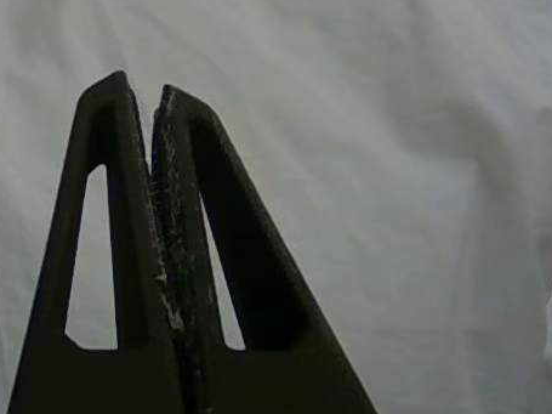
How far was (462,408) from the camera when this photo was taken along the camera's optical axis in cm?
42.0

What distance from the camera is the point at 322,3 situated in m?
0.412

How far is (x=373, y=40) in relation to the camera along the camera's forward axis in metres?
0.409

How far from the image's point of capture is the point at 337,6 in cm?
41.2

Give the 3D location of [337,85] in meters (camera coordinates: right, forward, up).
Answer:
(0.028, 0.401, 0.060)

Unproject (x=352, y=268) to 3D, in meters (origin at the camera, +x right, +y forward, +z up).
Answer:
(0.032, 0.383, -0.028)

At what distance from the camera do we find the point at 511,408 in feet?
1.453

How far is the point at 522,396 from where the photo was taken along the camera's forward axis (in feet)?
1.463

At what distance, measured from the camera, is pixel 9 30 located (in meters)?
0.400

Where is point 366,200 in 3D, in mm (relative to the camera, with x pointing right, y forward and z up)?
(40, 390, 4)

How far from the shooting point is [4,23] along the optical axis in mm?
404

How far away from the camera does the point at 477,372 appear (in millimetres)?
422

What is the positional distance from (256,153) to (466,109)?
104 millimetres
